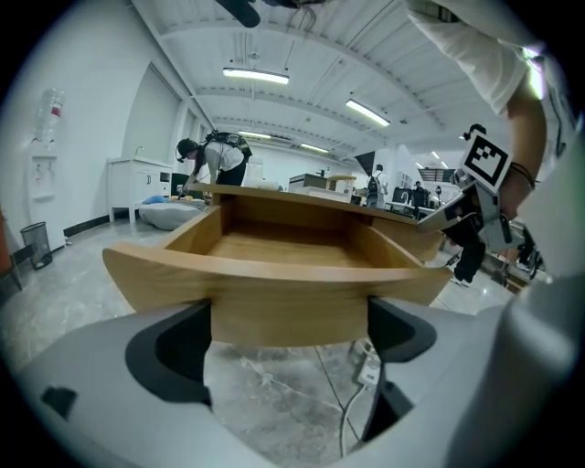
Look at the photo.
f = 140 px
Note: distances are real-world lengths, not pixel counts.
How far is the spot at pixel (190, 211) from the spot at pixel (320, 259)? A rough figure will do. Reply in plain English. Close to 1.5 m.
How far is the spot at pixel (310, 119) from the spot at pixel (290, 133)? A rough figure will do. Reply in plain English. Close to 1.1 m.
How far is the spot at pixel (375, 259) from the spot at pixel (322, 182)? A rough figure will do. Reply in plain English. Close to 1.6 m.
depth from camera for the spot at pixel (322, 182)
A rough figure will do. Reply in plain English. 1.7 m from the camera.
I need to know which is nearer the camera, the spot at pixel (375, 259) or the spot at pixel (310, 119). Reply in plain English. The spot at pixel (375, 259) is in front.
